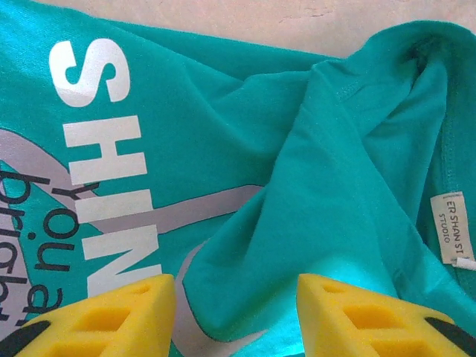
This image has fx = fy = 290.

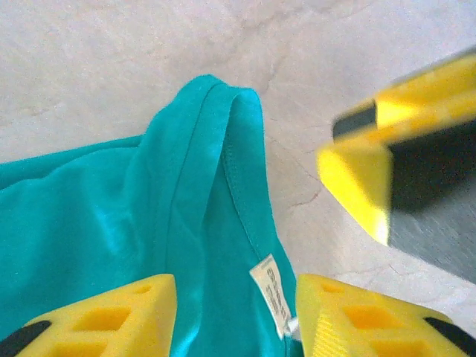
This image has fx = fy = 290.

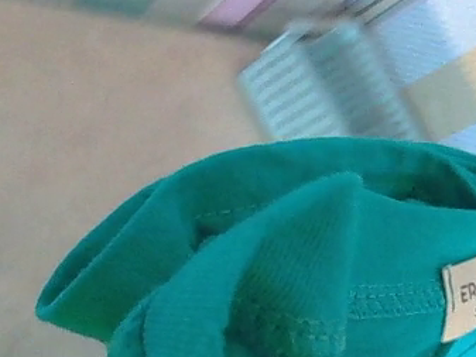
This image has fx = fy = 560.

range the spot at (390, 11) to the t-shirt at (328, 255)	769 mm
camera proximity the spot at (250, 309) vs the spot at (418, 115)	the spot at (250, 309)
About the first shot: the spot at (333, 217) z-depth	117 mm
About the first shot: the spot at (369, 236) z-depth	123 mm
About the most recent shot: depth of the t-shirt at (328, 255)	70 mm
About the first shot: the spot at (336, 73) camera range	156 mm
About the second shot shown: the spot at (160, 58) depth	173 mm
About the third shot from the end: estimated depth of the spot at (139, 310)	68 mm
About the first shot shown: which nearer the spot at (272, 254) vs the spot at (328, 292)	the spot at (328, 292)
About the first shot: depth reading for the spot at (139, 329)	62 mm
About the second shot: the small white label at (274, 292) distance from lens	152 mm
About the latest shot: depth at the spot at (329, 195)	75 mm
